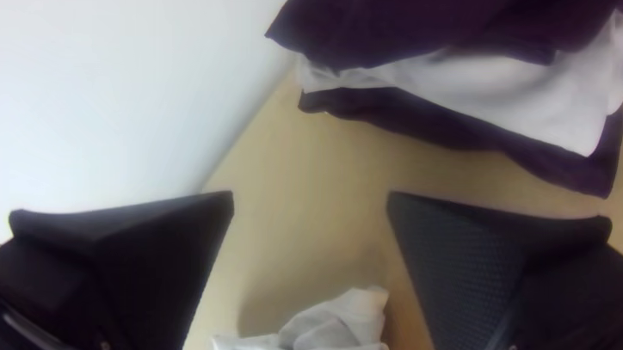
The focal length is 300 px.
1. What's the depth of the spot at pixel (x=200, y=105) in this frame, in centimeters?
roughly 59.9 cm
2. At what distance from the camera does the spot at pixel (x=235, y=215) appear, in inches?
roughly 17.7 in
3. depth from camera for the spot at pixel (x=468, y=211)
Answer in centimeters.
roughly 7.2 cm
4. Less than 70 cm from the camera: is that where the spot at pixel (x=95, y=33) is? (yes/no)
yes
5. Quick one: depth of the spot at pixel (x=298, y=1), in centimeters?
roughly 22.0 cm
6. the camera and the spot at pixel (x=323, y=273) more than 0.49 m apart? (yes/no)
no
